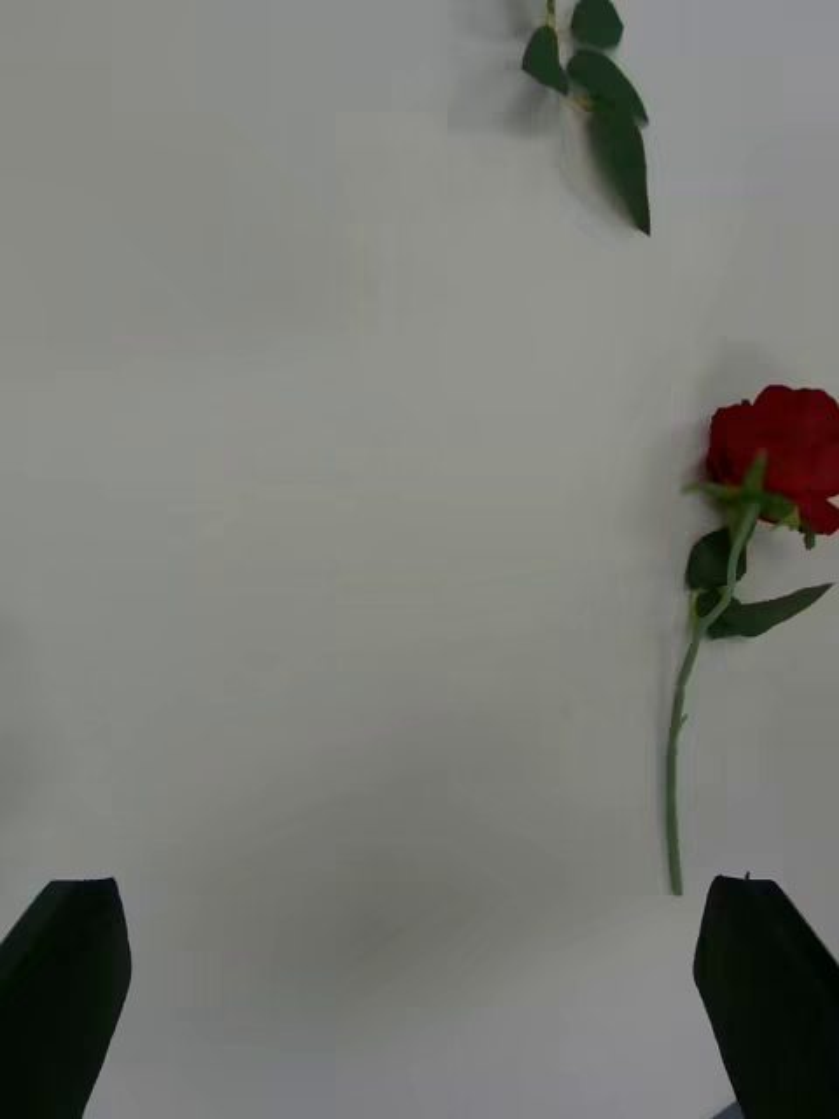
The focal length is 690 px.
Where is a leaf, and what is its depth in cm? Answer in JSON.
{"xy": [602, 79], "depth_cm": 37.9}
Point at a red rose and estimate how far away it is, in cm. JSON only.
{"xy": [799, 441], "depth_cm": 36.5}
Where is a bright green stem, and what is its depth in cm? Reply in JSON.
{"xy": [750, 514], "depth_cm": 38.8}
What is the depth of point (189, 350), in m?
0.296
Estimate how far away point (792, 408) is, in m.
0.373
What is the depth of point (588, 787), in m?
0.387
